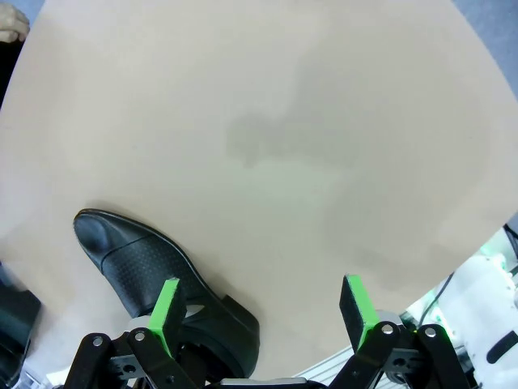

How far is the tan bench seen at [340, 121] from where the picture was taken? 253 millimetres
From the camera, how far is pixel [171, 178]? 294 millimetres
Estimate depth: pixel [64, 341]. 473 millimetres
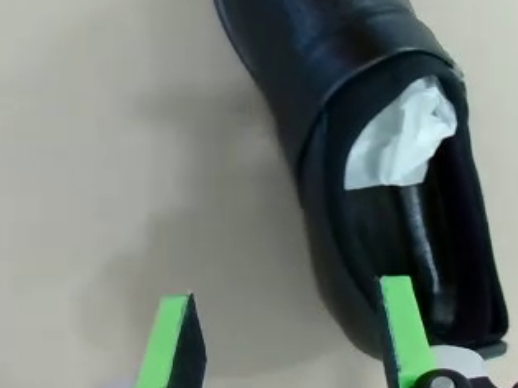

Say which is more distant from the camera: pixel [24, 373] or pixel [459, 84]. Pixel [24, 373]
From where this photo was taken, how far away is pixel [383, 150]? 210 millimetres
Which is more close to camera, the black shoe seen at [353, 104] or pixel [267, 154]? The black shoe seen at [353, 104]
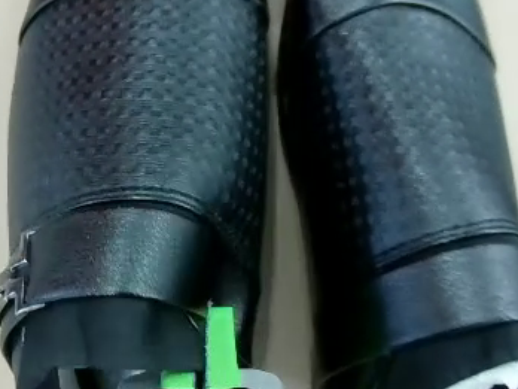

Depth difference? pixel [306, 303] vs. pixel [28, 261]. 95 millimetres
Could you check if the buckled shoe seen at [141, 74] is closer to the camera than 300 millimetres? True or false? True
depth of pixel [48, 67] 151 millimetres
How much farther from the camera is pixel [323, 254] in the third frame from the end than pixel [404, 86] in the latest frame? 150 millimetres
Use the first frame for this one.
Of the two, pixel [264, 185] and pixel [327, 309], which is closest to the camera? Pixel [264, 185]
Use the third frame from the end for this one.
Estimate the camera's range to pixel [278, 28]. 225 millimetres
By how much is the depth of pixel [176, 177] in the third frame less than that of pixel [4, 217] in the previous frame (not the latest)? 121 millimetres
